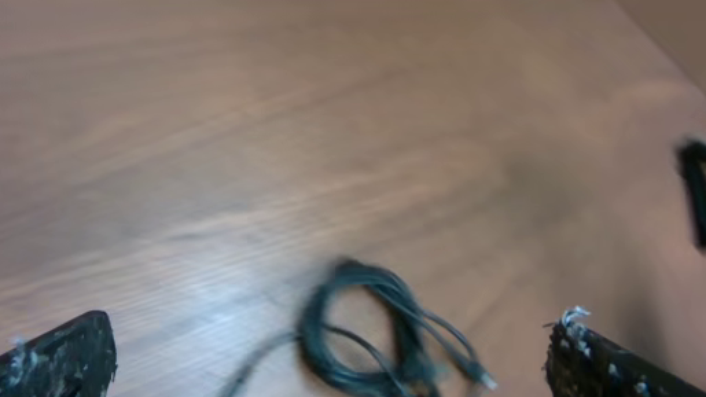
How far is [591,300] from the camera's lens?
48.1cm

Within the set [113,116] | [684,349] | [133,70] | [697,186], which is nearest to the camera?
[697,186]

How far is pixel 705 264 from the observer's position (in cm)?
57.5

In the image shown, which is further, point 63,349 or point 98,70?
point 98,70

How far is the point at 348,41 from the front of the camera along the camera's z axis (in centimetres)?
53.8

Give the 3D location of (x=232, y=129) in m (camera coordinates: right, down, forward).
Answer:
(-0.115, -0.066, 0.421)

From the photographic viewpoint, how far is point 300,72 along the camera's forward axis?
486 mm

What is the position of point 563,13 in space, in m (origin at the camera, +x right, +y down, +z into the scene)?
(0.361, -0.318, 0.762)

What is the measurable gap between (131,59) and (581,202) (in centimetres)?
52.7

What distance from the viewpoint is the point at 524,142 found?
0.564m

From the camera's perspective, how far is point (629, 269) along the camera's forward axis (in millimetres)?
523

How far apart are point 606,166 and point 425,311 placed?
362 mm

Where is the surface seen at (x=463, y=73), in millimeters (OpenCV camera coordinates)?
(145, -165, 587)

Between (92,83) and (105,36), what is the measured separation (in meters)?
0.061

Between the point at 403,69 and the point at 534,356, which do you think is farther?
the point at 403,69

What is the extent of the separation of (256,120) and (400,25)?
0.879 feet

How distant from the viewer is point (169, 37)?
446 mm

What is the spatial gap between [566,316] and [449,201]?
16.3 centimetres

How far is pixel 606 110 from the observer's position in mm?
664

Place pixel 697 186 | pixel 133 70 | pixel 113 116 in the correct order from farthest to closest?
1. pixel 133 70
2. pixel 113 116
3. pixel 697 186

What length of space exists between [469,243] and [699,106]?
0.606 metres

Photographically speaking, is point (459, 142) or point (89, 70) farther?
point (459, 142)

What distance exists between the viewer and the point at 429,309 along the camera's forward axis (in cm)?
40.7
